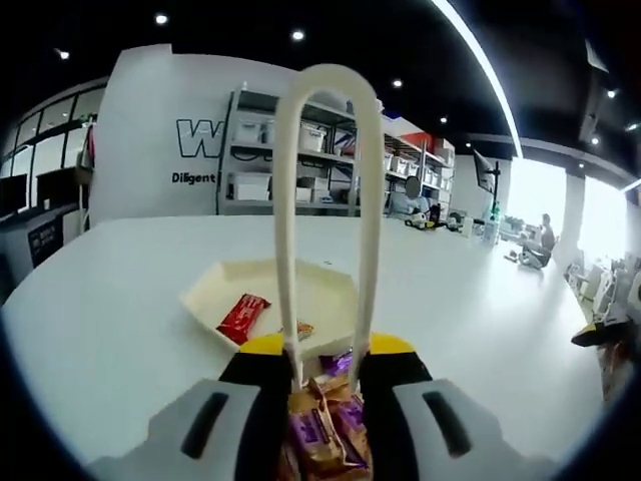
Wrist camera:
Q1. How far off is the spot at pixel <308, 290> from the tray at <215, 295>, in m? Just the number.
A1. 0.129

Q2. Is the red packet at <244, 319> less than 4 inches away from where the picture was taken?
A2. no

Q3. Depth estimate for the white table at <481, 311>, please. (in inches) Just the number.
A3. 10.7

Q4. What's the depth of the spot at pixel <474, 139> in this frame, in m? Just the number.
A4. 3.674

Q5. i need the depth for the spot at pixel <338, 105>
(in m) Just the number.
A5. 2.656

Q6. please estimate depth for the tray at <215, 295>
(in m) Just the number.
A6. 0.236

